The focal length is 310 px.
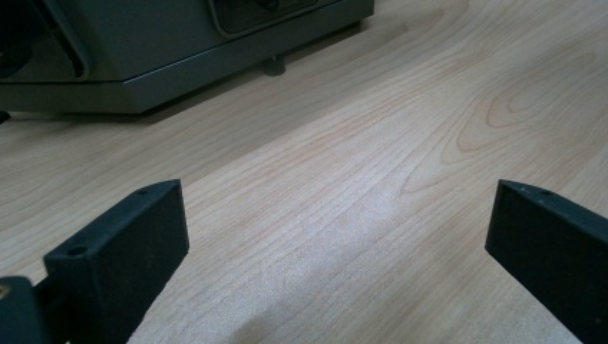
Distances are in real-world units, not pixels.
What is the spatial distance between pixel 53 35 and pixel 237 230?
9.4cm

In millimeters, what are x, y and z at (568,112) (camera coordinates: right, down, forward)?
(126, -29, 147)

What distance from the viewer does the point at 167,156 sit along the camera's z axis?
0.132 m

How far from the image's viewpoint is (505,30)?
20.6 centimetres

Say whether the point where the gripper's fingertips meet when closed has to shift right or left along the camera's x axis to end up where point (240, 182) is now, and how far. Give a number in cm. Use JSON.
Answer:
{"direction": "left", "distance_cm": 3.4}

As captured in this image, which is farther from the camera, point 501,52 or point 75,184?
point 501,52

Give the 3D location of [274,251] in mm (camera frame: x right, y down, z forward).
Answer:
(-10, 26, 102)

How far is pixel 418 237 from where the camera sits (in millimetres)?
104

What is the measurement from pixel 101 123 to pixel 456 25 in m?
0.227

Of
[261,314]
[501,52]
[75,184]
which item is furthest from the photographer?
[501,52]

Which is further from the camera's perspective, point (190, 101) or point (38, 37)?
point (190, 101)

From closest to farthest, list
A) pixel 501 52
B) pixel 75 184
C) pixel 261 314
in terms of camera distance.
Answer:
pixel 261 314 < pixel 75 184 < pixel 501 52

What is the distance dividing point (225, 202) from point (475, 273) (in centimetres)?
8.6

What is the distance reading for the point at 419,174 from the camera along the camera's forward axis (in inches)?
4.80

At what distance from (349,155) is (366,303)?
0.196 ft

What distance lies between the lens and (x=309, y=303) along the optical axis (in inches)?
3.57

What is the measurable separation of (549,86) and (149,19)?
7.63 inches

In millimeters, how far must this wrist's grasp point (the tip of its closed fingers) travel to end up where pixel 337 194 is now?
4

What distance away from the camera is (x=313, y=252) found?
10.1cm

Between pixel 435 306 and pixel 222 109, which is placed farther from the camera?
pixel 222 109

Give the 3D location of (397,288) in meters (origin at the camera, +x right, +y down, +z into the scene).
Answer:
(0.028, 0.035, 0.093)

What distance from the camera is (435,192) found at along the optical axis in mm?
116

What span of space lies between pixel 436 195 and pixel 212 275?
0.272ft

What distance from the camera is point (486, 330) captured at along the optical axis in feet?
0.278

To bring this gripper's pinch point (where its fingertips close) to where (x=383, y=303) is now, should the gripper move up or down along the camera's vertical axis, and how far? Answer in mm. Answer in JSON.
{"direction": "down", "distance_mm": 30}

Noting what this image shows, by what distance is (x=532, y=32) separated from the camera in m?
0.203

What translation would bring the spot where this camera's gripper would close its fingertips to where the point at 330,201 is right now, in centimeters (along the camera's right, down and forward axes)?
(0.0, 0.3, 0.1)
